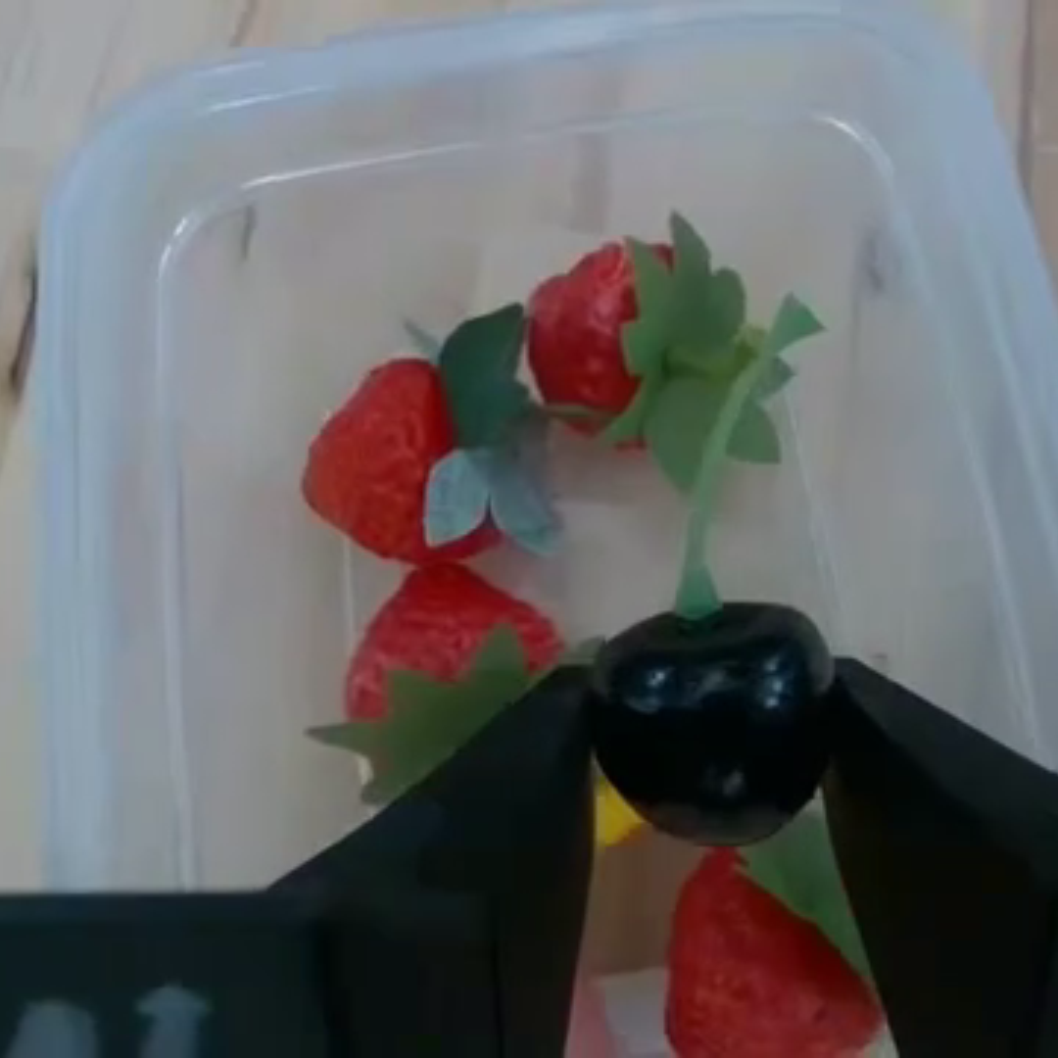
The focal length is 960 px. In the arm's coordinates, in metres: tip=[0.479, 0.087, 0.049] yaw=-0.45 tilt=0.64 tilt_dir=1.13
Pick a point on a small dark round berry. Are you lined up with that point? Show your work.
Small dark round berry: pixel (712, 715)
Spot straight below the gripper: (702, 705)
Error right in the picture ≈ -0.001 m
Error up in the picture ≈ -0.004 m
Picture right, in the arm's axes = (cos(yaw), sin(yaw)) = (cos(-0.45), sin(-0.45)) = (0.900, -0.435)
Picture up, in the arm's axes = (-sin(yaw), cos(yaw)) = (0.435, 0.900)
Move = error right * picture right + error up * picture up = -0.001 * (0.900, -0.435) + (-0.004) * (0.435, 0.900) = (-0.003, -0.003) m
New position = tip + move = (0.479, 0.087) + (-0.003, -0.003) = (0.476, 0.084) m
Distance to move = sqrt((-0.003)^2 + (-0.003)^2) = 0.004 m
Lined up (within 0.02 m)? 0.004 < 0.02, so yes
